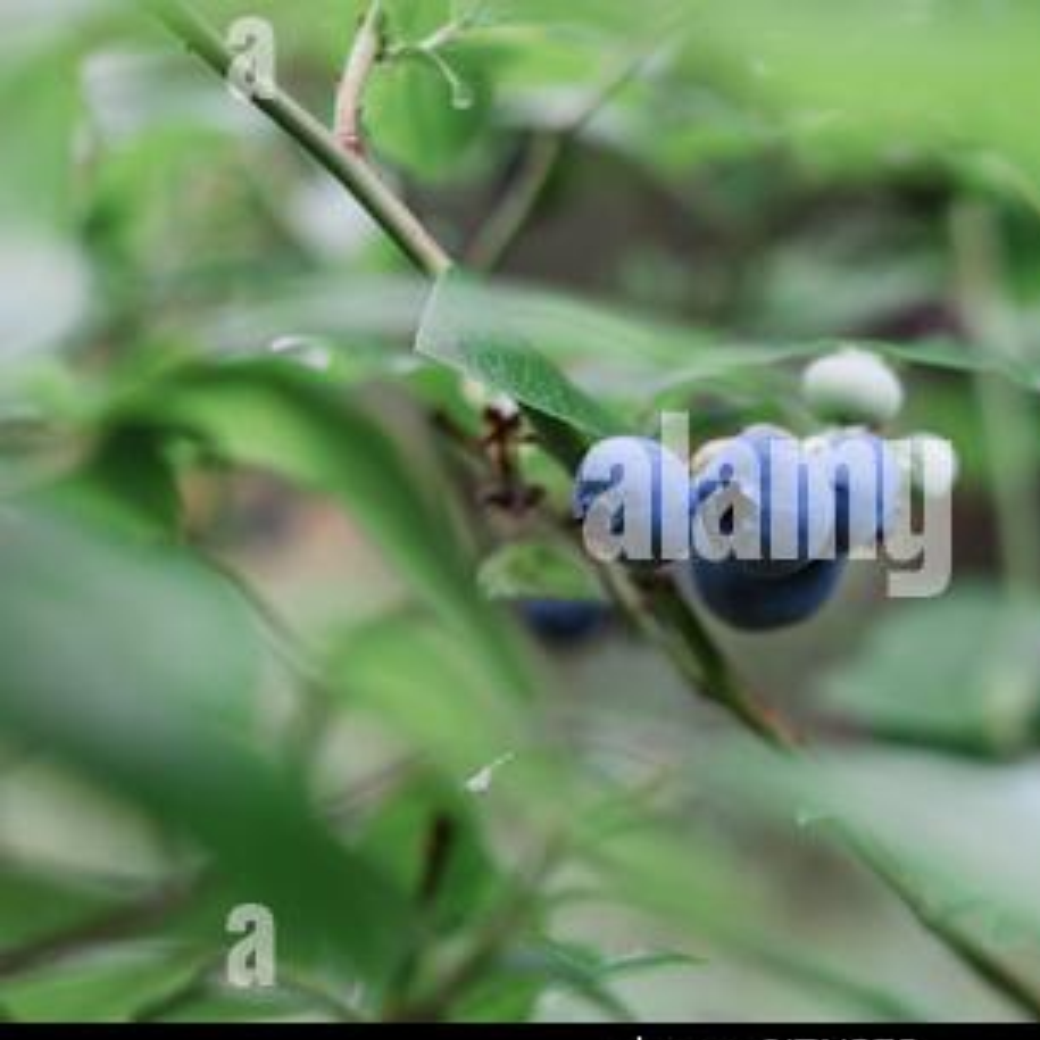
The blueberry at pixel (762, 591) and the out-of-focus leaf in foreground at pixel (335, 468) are 3.0 inches apart.
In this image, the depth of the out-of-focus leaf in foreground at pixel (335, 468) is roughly 9.5 inches.
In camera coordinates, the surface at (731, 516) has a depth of 11.8 inches.
